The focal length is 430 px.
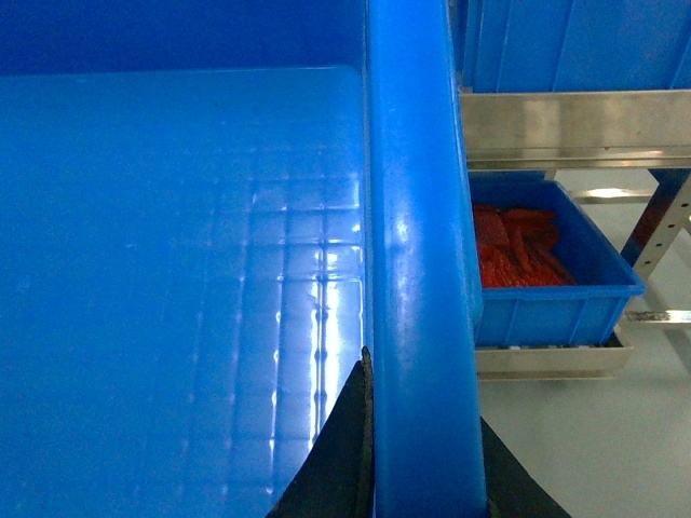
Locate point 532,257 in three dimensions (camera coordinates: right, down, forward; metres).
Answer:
(0.428, -0.025, 1.028)

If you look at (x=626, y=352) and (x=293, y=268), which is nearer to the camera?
(x=293, y=268)

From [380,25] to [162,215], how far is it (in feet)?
0.67

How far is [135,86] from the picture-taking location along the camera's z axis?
11.10 inches

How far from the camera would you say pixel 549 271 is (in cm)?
100.4

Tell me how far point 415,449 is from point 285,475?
157mm

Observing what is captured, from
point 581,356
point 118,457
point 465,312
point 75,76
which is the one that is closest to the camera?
point 465,312

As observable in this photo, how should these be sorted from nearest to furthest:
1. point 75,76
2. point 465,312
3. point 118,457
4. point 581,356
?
1. point 465,312
2. point 118,457
3. point 75,76
4. point 581,356

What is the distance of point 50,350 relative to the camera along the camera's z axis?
0.23 metres

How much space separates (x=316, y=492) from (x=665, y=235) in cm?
99.9

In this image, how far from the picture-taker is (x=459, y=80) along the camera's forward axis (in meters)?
0.52

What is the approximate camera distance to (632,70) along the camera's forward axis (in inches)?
19.09

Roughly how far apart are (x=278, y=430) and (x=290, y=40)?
0.740 feet

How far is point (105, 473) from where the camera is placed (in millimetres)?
206

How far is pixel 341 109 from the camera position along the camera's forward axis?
0.27 meters

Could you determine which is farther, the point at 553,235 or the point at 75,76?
the point at 553,235

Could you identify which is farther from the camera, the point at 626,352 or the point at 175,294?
the point at 626,352

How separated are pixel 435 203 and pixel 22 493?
0.24 m

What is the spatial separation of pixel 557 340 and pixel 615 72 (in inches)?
22.44

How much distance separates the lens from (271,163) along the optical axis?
26.2 centimetres

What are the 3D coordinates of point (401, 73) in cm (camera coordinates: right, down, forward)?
(0.9, -3.8, 8.4)

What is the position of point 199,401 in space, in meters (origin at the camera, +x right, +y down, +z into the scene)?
(-0.078, 0.068, 0.217)

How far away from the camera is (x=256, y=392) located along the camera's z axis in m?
0.22
